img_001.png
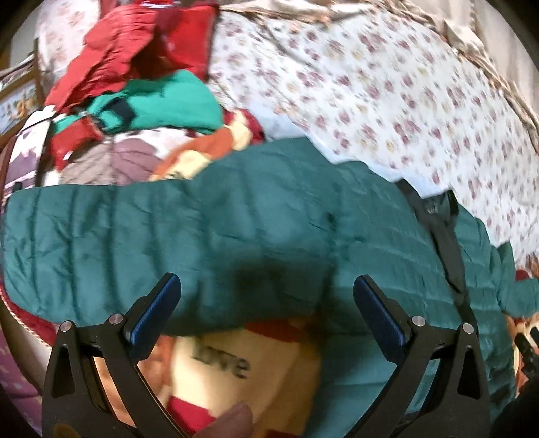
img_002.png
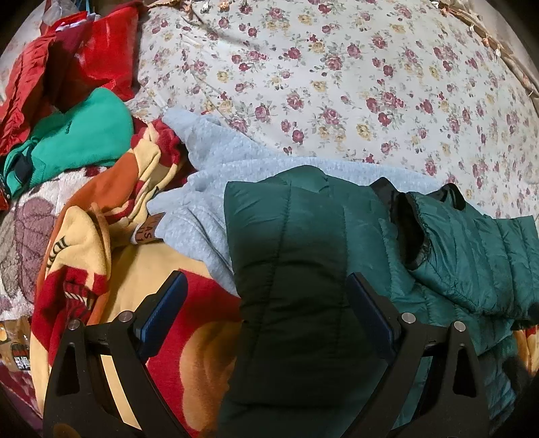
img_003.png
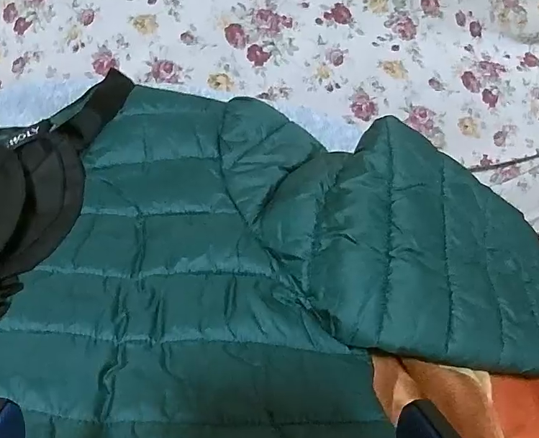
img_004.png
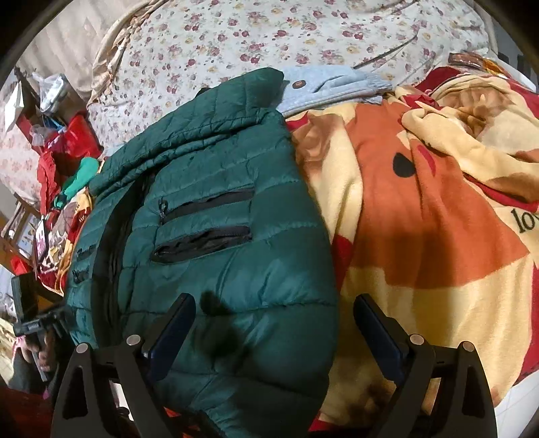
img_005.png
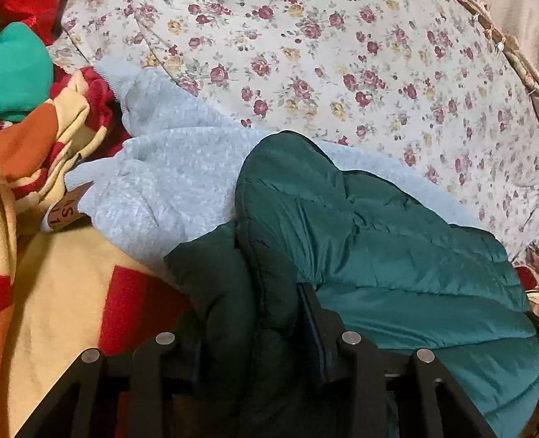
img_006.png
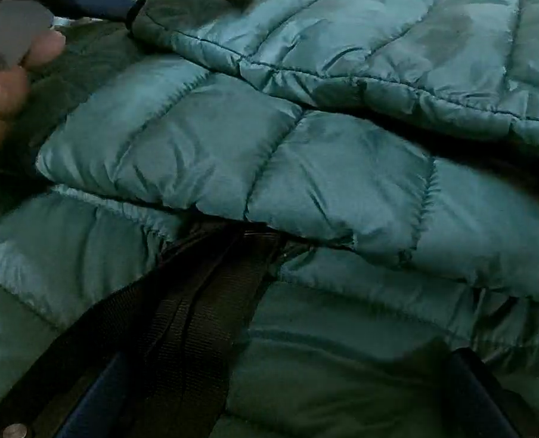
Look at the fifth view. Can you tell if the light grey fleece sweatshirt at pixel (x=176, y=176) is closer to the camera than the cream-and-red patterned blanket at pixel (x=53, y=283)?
Nope
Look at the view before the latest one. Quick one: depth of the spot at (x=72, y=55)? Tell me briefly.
Somewhere near 22.8 centimeters.
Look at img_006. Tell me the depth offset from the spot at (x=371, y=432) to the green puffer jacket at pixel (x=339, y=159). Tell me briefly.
Close to 3.5 centimeters.
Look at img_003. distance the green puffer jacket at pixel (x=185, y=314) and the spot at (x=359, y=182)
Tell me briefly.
Close to 13.6 centimeters.
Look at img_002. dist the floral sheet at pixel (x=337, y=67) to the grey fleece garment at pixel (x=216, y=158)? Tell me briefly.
They're about 26.0 centimeters apart.
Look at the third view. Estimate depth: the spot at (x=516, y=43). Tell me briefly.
46.8 centimeters, roughly.
